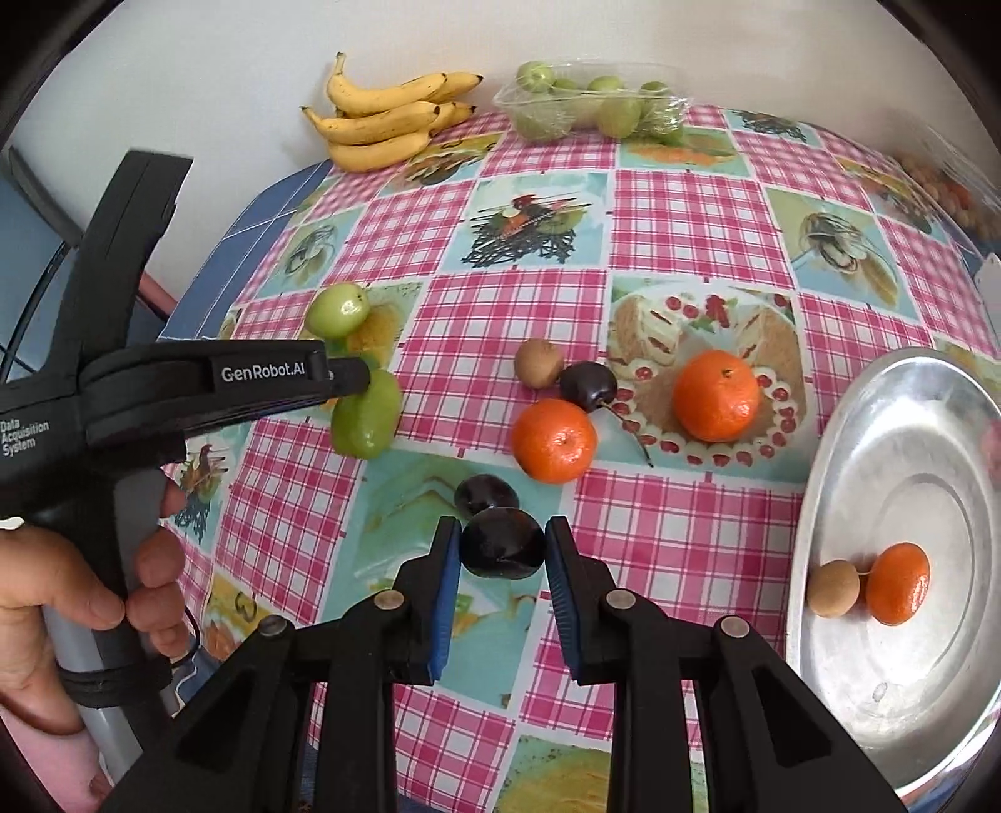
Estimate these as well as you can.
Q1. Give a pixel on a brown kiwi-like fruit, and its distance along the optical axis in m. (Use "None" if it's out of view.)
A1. x=538, y=363, 0.18 metres

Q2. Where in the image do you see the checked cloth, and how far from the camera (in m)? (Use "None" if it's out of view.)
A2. x=688, y=219, 0.21 metres

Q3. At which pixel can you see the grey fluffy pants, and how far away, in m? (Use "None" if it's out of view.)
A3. None

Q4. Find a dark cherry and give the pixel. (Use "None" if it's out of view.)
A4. x=586, y=386

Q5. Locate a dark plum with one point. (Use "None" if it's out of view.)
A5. x=502, y=542

